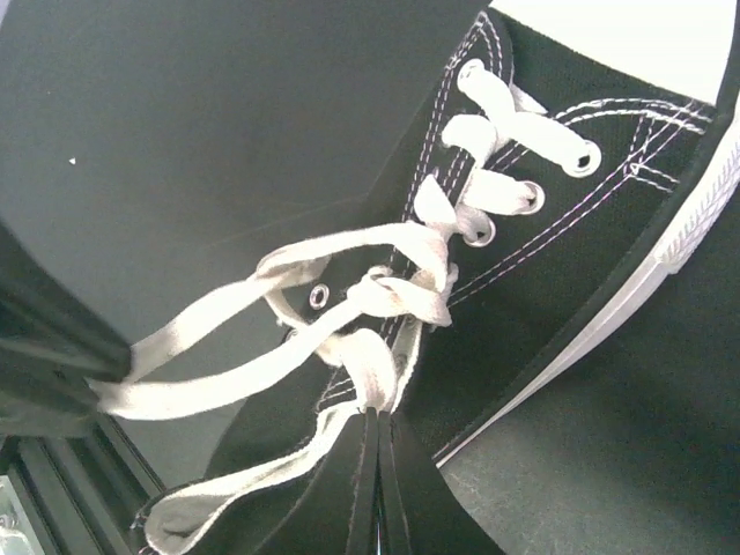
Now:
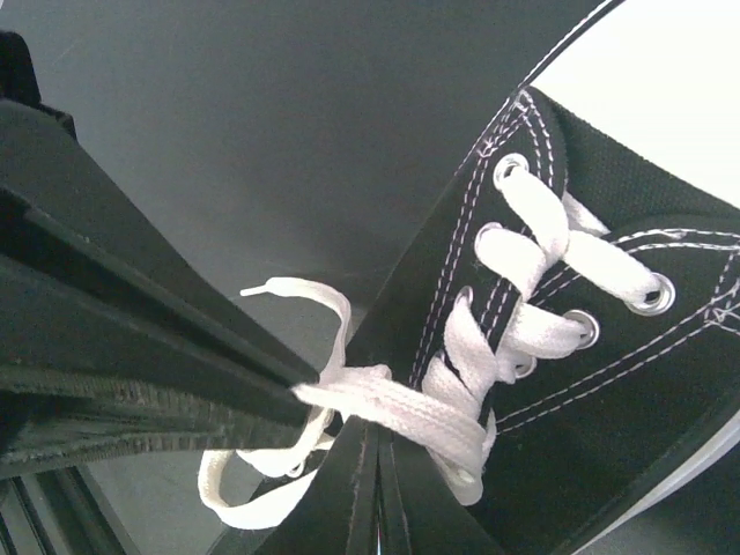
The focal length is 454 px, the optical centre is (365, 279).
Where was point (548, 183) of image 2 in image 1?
[498, 74]
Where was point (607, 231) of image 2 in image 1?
[546, 111]
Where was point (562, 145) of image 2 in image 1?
[509, 45]
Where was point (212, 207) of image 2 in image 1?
[217, 157]
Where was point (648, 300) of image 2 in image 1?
[580, 164]
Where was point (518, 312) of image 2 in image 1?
[475, 176]
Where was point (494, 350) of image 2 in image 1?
[453, 205]
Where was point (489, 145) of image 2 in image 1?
[454, 58]
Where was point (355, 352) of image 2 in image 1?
hidden
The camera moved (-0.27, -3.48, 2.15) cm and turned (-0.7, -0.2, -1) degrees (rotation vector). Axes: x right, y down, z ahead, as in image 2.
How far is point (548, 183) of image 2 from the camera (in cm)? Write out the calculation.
In image 1: (498, 74)
Lens distortion: small
Without the rotation = (498, 74) rotated by (0.7, 0.2, 1) degrees = (504, 69)
Disparity in y = 69 − 183 = -114 px
Pixels from centre = 69 − 279 = -210 px
Depth = (focal length × move down − pixels from centre × move ahead) ÷ disparity = (454 × (-3.48) − (-210) × 2.15) ÷ (-114) = (-1579.92 − (-451.5)) ÷ (-114) = -1128.42 ÷ (-114) = 9.9 cm
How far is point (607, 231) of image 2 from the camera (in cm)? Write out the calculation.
In image 1: (546, 111)
Lens distortion: small
Without the rotation = (546, 111) rotated by (0.7, 0.2, 1) degrees = (552, 108)
Disparity in y = 108 − 231 = -123 px
Pixels from centre = 108 − 279 = -171 px
Depth = (focal length × move down − pixels from centre × move ahead) ÷ disparity = (454 × (-3.48) − (-171) × 2.15) ÷ (-123) = (-1579.92 − (-367.65)) ÷ (-123) = -1212.27 ÷ (-123) = 9.9 cm
